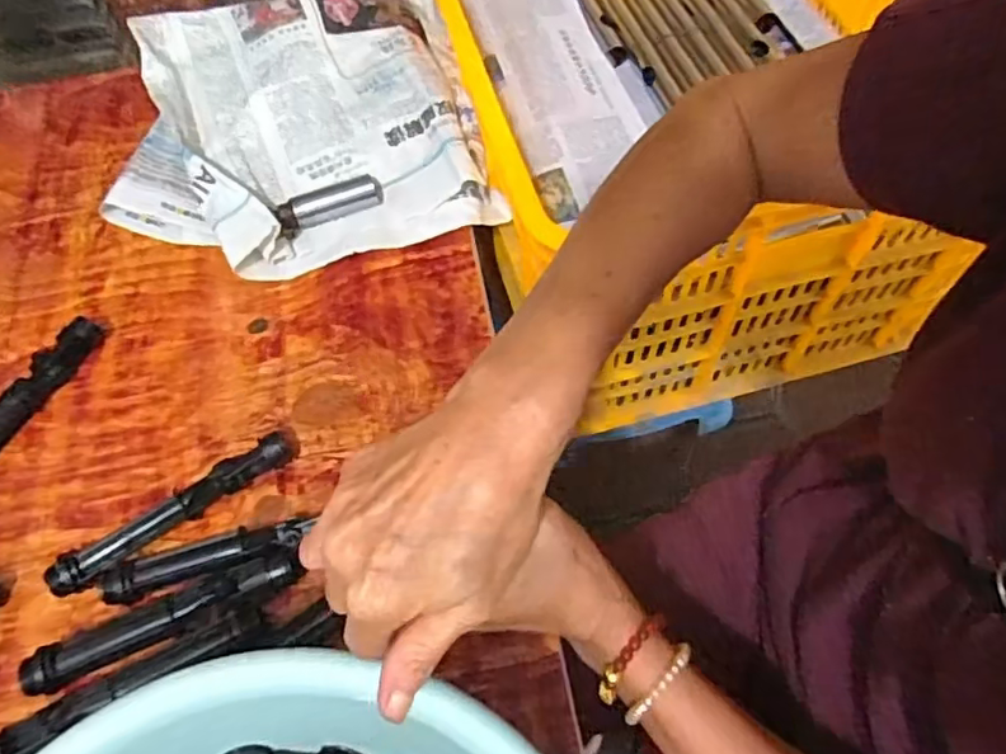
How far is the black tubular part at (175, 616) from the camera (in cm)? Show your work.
Edge pixels: (19, 683), (299, 559)
Real size: about 17.0 cm
Size in the image = sqrt((299 - 19)^2 + (683 - 559)^2) = 306 px
Focal length: about 730 px
Distance from the camera = focal length * real size / size in the image = 730 * 17.0 / 306 = 40.6 cm
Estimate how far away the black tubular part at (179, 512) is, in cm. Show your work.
Edge pixels: (48, 586), (295, 438)
Real size: about 17.3 cm
Size in the image = sqrt((295 - 48)^2 + (586 - 438)^2) = 288 px
Distance from the camera = focal length * real size / size in the image = 730 * 17.3 / 288 = 43.9 cm
